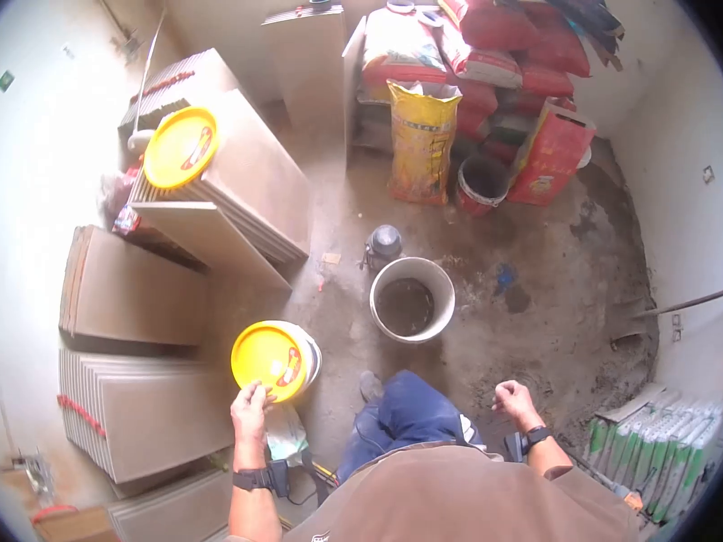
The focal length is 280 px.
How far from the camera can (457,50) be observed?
30.06 inches

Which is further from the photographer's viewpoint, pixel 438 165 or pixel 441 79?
pixel 438 165

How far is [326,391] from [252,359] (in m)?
0.437

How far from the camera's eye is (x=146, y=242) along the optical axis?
0.884m

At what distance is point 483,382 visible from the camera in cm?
115.5

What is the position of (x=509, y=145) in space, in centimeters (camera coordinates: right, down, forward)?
(70.8, -58.3, 108.4)

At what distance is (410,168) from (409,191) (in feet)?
0.448

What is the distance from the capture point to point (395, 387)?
0.749 metres

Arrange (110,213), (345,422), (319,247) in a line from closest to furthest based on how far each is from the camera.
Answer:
1. (110,213)
2. (345,422)
3. (319,247)

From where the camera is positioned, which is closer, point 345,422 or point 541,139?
point 541,139

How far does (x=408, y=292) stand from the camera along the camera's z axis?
1296 millimetres

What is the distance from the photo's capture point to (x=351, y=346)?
1.235 meters

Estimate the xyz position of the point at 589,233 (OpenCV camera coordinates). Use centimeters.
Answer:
(127.0, -19.4, 114.6)

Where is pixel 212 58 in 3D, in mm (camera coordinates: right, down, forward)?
(-614, -906, 793)

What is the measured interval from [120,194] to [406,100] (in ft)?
3.805

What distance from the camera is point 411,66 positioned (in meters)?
0.843

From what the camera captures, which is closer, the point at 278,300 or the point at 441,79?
the point at 441,79

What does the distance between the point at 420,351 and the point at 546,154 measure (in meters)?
1.065

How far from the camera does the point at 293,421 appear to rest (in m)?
1.068

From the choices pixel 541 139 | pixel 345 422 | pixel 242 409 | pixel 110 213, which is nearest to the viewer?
pixel 242 409

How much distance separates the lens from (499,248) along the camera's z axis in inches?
50.89

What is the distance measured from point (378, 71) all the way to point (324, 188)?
0.701 meters

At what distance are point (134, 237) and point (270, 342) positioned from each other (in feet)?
2.250
